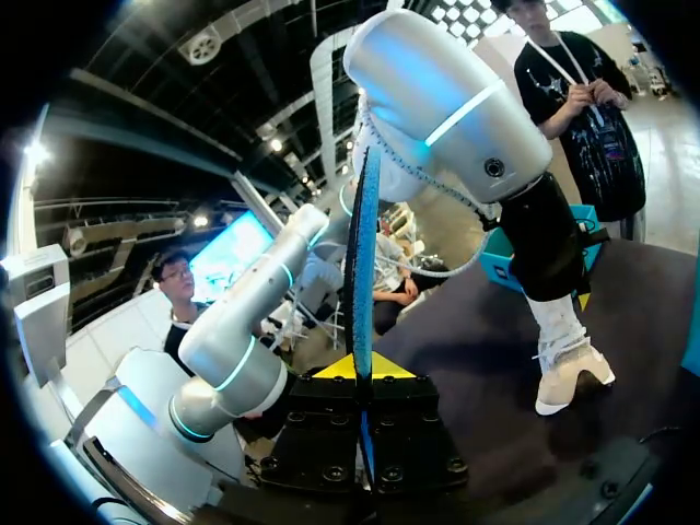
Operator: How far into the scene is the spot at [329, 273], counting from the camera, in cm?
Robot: 332.2 centimetres
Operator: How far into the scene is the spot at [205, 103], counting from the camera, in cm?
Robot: 272.0 centimetres
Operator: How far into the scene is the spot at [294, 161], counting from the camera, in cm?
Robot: 676.1 centimetres
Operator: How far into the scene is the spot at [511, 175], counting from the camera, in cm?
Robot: 13.9 centimetres
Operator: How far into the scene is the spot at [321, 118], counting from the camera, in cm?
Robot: 531.6 centimetres
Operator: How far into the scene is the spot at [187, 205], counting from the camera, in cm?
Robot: 497.8 centimetres
